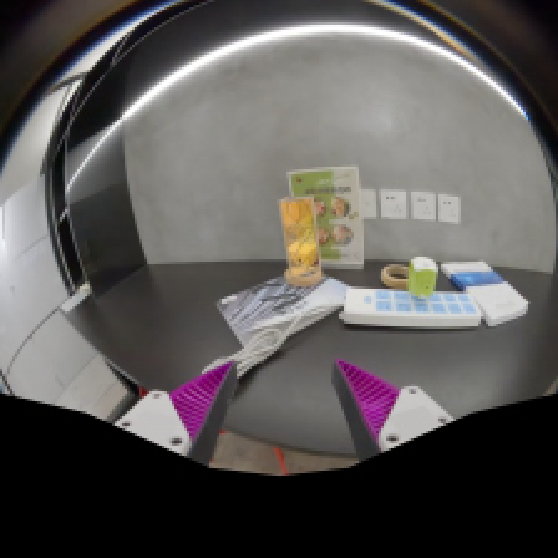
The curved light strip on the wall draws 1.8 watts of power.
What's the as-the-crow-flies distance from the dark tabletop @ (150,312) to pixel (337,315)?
53.6 centimetres

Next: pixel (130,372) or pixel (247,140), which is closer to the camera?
Pixel (130,372)

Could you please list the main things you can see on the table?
There is a white power strip with a cable, a green and white item, a roll of tape, a glowing lamp-like object, a green and white sign, a printed sheet or booklet, and a white and blue box-like item.

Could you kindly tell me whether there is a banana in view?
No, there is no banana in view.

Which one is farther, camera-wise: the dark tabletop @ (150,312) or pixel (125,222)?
Pixel (125,222)

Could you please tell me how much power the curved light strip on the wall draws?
1.8 watts

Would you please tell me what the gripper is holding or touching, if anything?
Nothing, it is open and empty.

